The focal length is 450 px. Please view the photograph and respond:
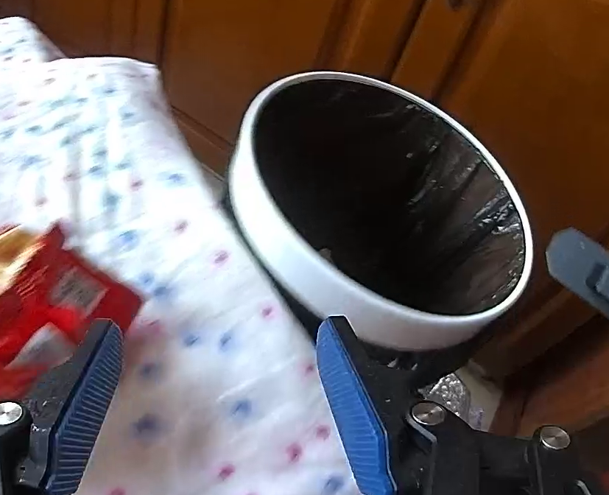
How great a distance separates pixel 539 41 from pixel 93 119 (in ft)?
1.498

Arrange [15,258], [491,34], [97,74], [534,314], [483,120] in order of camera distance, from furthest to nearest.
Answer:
[534,314], [483,120], [491,34], [97,74], [15,258]

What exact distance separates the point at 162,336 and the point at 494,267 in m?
0.219

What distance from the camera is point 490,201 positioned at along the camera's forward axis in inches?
12.30

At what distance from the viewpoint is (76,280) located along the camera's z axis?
0.158 m

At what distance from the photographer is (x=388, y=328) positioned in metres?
0.207

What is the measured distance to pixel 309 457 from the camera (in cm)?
17.5

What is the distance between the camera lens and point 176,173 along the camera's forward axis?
0.240 metres

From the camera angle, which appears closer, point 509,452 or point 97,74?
point 509,452

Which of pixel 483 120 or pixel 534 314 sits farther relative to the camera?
pixel 534 314

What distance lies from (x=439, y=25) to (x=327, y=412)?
1.486 feet

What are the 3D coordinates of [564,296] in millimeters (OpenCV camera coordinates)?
(387, 77, 589)

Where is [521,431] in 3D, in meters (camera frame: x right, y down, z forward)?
(0.386, 0.315, 0.676)

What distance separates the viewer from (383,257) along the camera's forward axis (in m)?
0.395

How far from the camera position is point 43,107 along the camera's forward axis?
0.240 metres

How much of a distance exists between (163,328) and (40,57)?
13.49 inches

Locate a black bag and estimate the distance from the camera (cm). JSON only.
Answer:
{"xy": [384, 206], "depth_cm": 37.3}

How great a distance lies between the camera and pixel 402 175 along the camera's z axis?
356 millimetres
